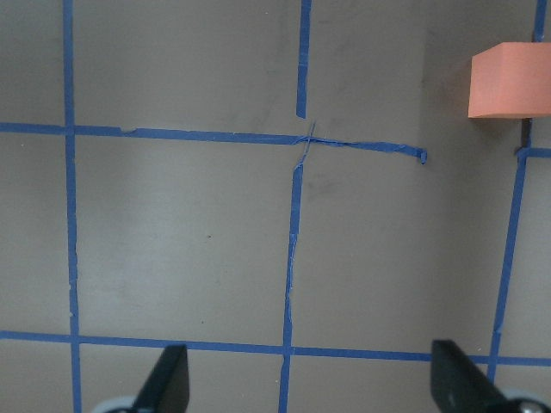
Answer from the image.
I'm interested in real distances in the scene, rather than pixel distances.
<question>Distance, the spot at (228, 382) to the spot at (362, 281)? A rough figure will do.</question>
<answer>19 cm</answer>
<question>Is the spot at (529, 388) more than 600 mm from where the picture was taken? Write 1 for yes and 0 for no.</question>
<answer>0</answer>
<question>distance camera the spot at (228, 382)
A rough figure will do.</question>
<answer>47 cm</answer>
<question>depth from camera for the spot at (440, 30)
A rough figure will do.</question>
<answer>40 cm</answer>
